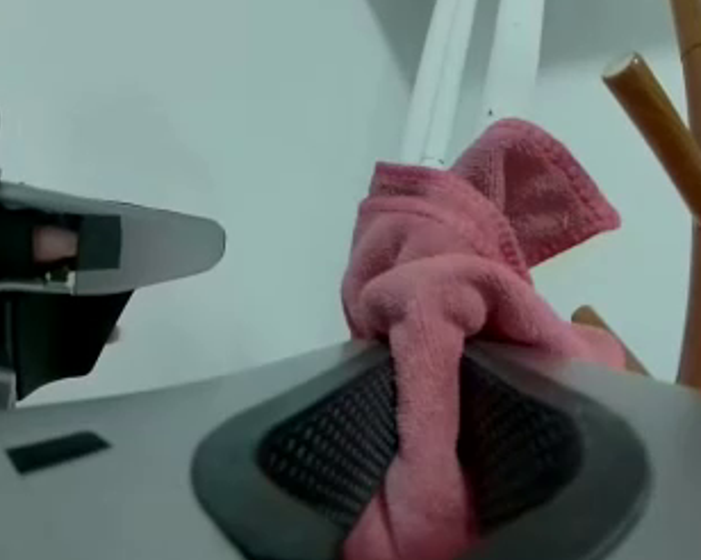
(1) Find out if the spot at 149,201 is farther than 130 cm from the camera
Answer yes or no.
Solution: No.
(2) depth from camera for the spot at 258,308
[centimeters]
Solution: Roughly 79.7 cm.
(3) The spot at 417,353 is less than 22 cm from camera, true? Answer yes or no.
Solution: Yes.
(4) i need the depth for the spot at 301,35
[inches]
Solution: Roughly 26.4 in.
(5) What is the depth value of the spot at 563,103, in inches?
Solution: Roughly 20.7 in.
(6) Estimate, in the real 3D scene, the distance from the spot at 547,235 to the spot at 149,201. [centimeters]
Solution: Roughly 70.2 cm.
